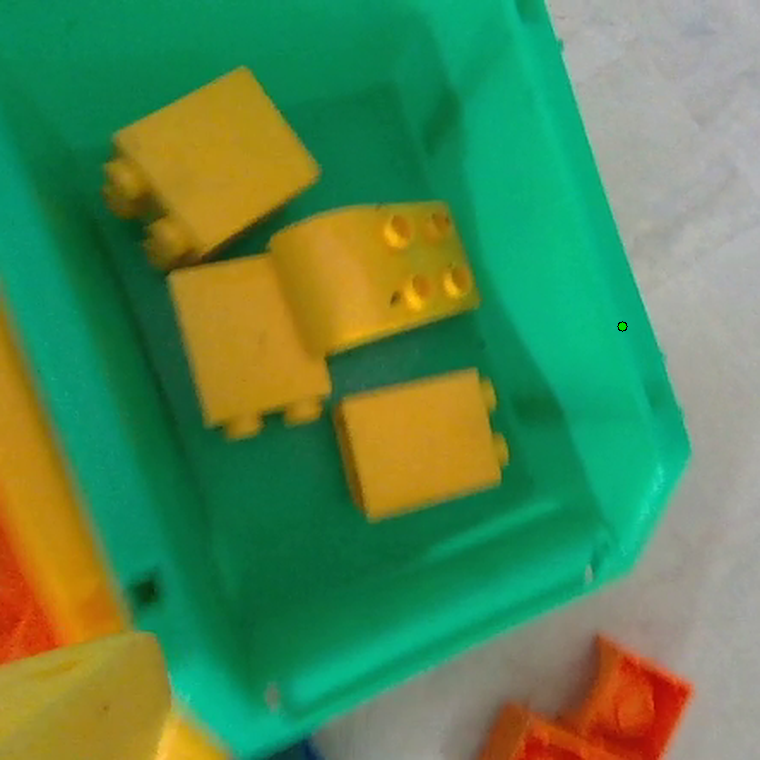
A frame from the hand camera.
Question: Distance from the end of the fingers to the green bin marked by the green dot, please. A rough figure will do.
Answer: Approx. 0.09m.

